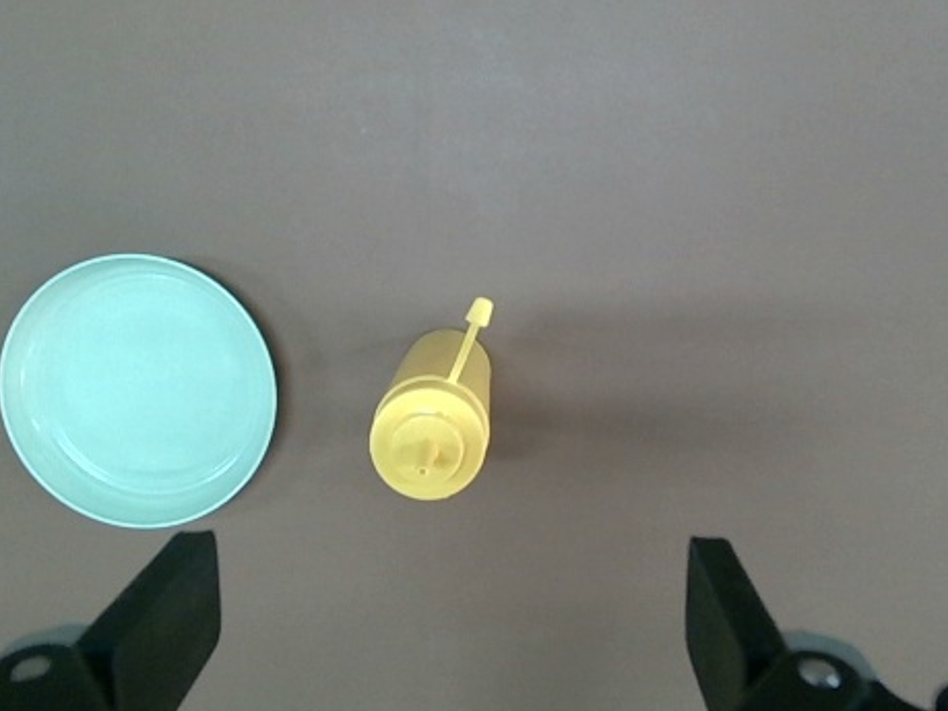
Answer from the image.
What is the remaining forward travel for the fingers to reach the yellow squeeze bottle? Reply in plain English.
Answer: 244 millimetres or so.
How far should the hand move laterally to line up with the yellow squeeze bottle? Reply in plain English.
Answer: Around 28 millimetres to the left.
